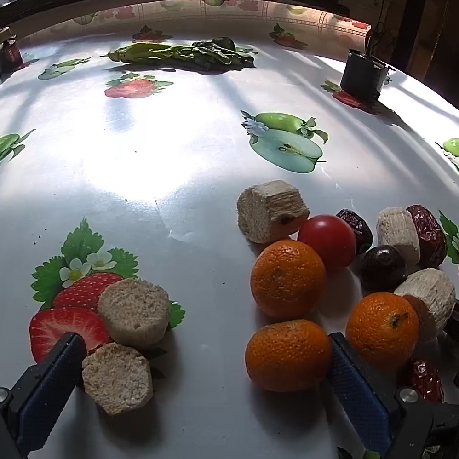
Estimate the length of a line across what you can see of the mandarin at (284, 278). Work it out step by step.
Real size ≈ 3.0 cm
Edges: (252, 267), (321, 292)
Size in the image = √((321 − 252)² + (292 − 267)²) = 73 px
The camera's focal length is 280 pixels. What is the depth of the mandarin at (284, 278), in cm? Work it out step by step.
Distance = focal length × real size ÷ size in the image = 280 × 3.0 ÷ 73 = 11.5 cm
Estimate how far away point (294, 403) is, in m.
0.101
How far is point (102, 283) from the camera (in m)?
0.130
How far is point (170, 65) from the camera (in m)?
0.305
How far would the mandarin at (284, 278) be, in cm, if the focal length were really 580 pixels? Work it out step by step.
Distance = focal length × real size ÷ size in the image = 580 × 3.0 ÷ 73 = 23.8 cm
